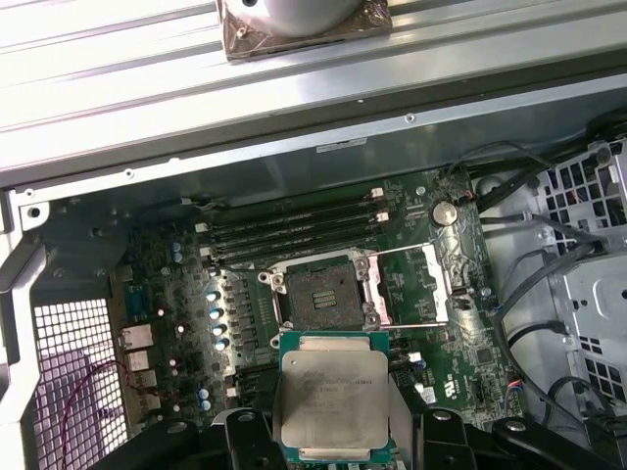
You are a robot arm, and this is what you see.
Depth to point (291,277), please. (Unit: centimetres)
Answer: 32.6 cm
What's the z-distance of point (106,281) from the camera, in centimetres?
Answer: 29.9 cm
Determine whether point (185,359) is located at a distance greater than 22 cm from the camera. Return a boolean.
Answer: true
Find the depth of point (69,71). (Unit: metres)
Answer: 0.370 m
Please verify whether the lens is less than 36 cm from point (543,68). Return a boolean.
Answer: true
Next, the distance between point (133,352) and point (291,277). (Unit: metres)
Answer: 0.136 m
